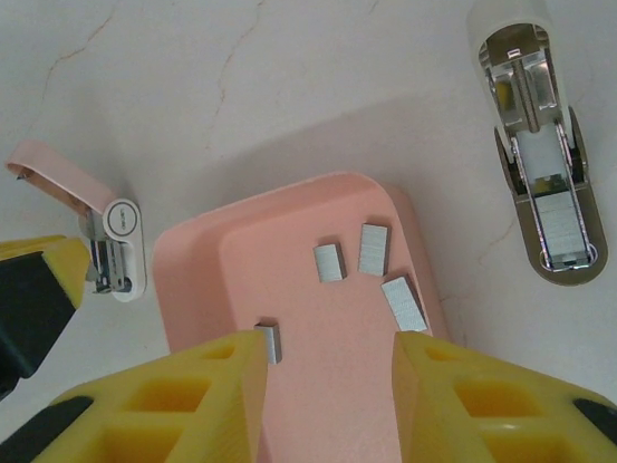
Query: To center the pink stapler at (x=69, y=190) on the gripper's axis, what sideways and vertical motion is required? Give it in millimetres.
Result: left by 144, then down by 34
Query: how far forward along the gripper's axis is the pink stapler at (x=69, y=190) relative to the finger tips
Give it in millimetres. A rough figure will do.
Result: 148
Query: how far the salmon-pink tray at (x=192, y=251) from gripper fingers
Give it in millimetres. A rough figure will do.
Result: 155
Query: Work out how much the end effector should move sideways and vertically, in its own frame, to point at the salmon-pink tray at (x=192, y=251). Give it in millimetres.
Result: left by 72, then down by 59
